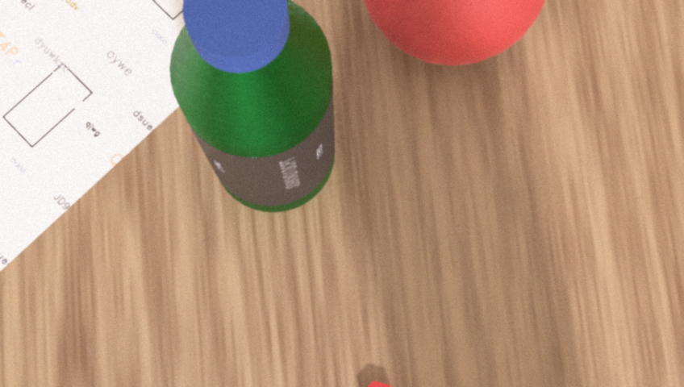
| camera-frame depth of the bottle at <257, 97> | 0.306 meters. |
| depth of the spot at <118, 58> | 0.450 meters. |
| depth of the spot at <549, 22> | 0.454 meters. |
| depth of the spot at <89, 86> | 0.447 meters. |
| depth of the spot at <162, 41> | 0.452 meters. |
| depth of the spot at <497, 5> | 0.388 meters. |
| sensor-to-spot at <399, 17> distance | 0.398 meters. |
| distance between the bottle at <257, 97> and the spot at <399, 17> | 0.112 meters. |
